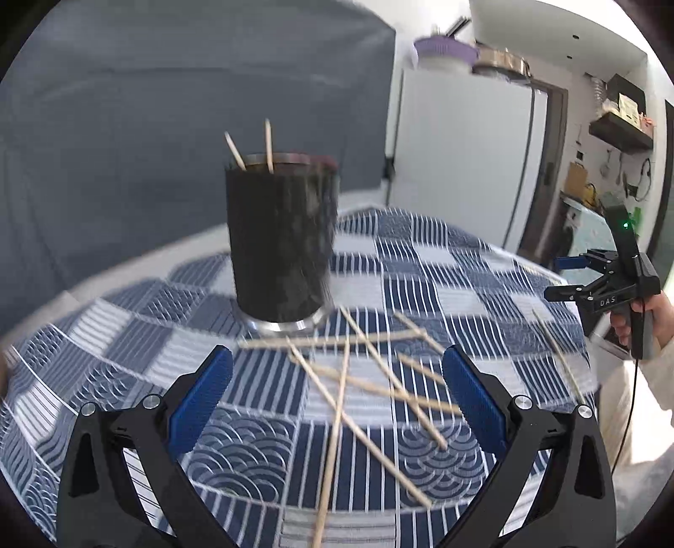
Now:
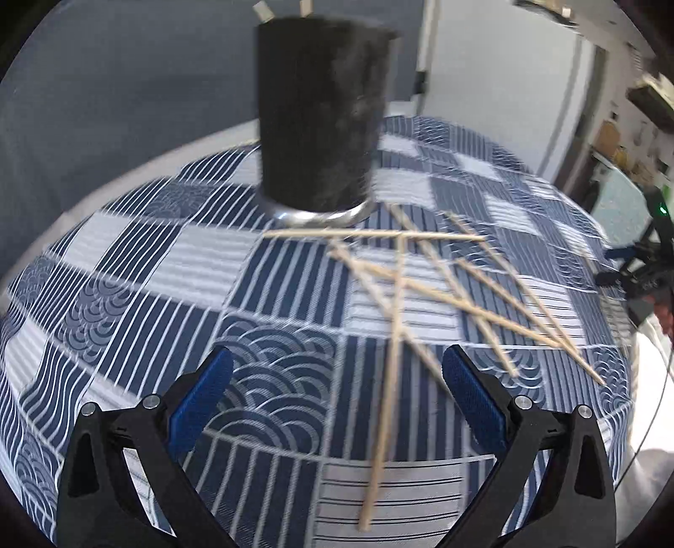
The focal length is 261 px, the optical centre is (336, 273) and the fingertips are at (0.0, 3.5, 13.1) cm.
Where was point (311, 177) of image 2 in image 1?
[273, 299]
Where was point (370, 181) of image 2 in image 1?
[327, 290]
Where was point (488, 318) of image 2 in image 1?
[421, 404]
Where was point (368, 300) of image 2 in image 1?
[319, 395]
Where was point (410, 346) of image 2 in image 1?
[351, 429]
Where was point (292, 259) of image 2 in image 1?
[260, 363]
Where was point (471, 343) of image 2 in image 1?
[406, 424]
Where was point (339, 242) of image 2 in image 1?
[297, 350]
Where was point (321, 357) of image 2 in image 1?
[283, 438]
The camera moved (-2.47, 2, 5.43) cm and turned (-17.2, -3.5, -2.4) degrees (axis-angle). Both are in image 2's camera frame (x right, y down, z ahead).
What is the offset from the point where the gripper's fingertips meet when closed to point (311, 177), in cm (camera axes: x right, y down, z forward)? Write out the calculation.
Match in image 1: (273, 299)
Lens distortion: too large to triangulate
Estimated depth ~ 18.2 cm
Right of the camera ~ -1.8 cm
Down from the camera ~ -7.0 cm
Offset = (right, down, depth) - fingertips = (-1.8, -7.0, 18.2) - (0.0, 3.5, 13.1) = (-1.8, -10.5, 5.1) cm
Between the fingers? no
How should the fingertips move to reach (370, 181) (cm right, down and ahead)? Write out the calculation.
Match in image 1: (327, 290)
Lens distortion: too large to triangulate
Estimated depth ~ 21.5 cm
Right of the camera ~ 2.9 cm
Down from the camera ~ -8.0 cm
Offset = (right, down, depth) - fingertips = (2.9, -8.0, 21.5) - (0.0, 3.5, 13.1) = (2.9, -11.5, 8.4) cm
Between the fingers? no
